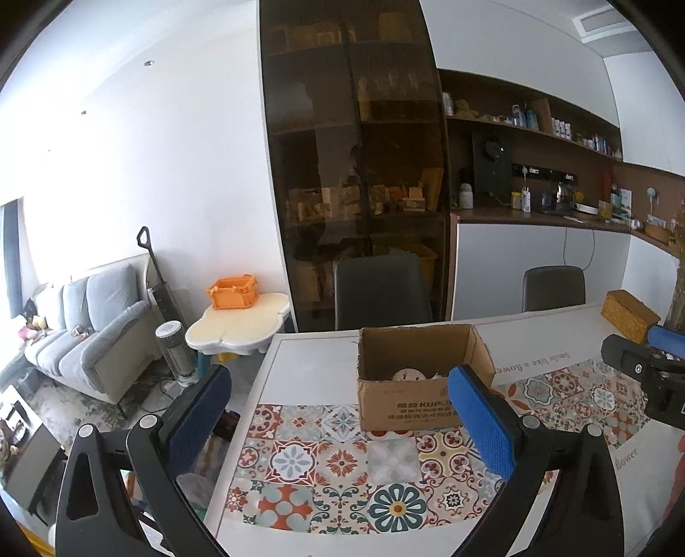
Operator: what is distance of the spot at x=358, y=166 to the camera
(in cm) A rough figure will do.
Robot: 112
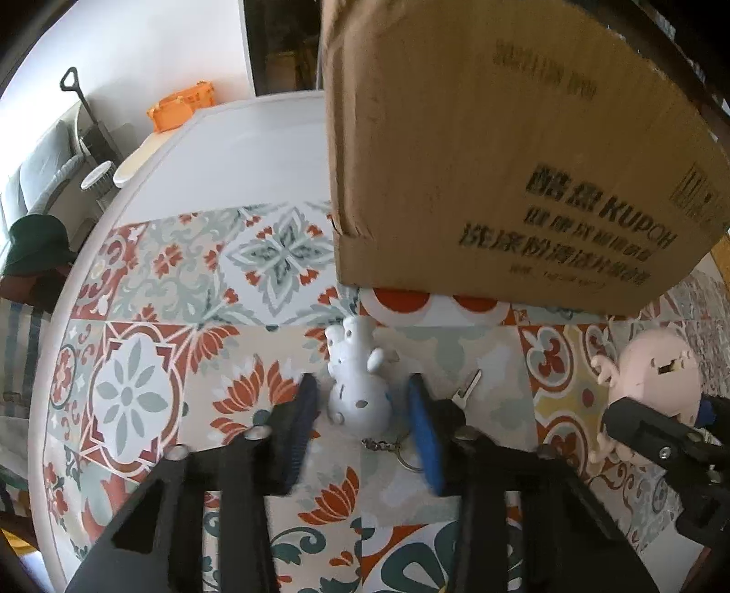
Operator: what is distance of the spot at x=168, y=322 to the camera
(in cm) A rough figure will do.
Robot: 14
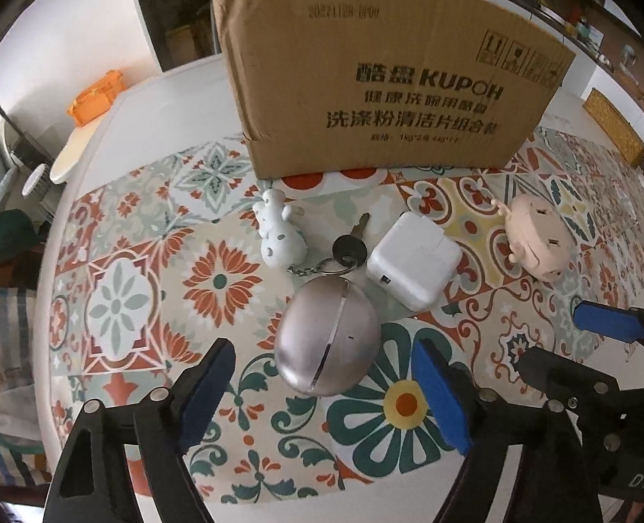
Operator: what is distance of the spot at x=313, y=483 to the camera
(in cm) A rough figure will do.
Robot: 11
